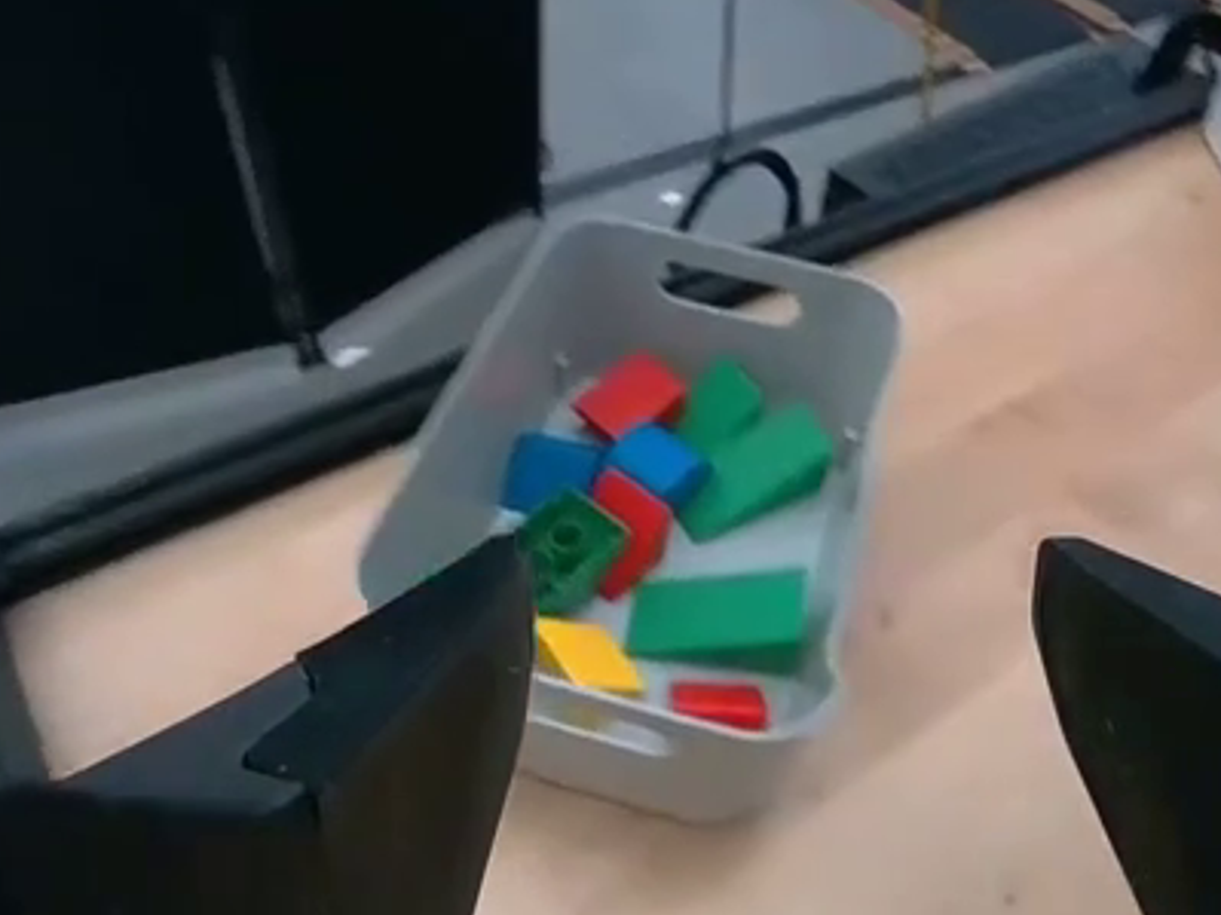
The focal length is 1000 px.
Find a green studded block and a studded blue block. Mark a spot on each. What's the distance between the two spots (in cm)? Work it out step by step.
Green studded block: pixel (573, 540), depth ≈ 36.1 cm
Studded blue block: pixel (552, 463), depth ≈ 38.6 cm
Gap in the image plane ≈ 2.9 cm
Depth gap = 38.6 − 36.1 = 2.5 cm
Distance = √(gap in the image plane² + depth gap²) = √(2.9² + 2.5²) = 3.8 cm
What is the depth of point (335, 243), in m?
1.543
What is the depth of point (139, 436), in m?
1.460
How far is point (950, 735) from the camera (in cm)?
34.3
